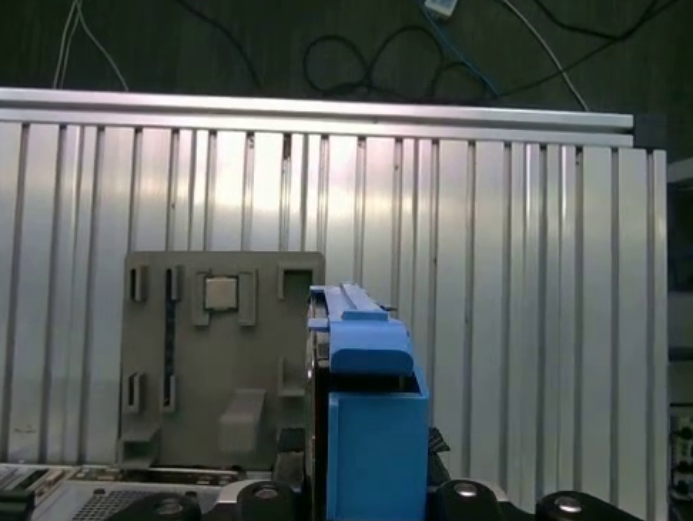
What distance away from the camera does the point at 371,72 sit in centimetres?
145.0

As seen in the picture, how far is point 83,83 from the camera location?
1.410 metres

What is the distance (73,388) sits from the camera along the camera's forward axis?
57.6cm

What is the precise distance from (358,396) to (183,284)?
0.491 m

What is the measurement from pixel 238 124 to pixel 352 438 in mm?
527

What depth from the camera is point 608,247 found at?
2.051ft

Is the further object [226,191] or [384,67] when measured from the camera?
[384,67]

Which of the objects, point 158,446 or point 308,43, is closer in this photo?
point 158,446

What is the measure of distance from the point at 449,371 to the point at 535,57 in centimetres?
116.3

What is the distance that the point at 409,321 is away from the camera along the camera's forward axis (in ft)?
1.989

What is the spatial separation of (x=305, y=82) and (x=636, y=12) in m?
0.909

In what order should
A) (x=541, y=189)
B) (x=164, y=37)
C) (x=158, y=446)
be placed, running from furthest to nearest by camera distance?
(x=164, y=37)
(x=541, y=189)
(x=158, y=446)

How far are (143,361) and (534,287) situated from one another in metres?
0.417

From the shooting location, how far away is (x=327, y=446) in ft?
0.389

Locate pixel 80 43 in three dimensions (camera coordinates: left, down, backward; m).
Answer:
(0.693, -0.565, -1.410)

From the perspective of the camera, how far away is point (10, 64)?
140.2 centimetres

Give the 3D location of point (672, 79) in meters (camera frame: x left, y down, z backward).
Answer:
(-0.867, -0.483, -1.515)

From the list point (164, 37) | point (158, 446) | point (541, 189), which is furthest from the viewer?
point (164, 37)

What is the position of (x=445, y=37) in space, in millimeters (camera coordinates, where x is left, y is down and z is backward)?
(-258, -582, -1464)

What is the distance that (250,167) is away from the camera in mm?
597

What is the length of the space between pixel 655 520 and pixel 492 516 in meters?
0.640

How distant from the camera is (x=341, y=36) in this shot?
1443mm

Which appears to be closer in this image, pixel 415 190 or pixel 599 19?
pixel 415 190
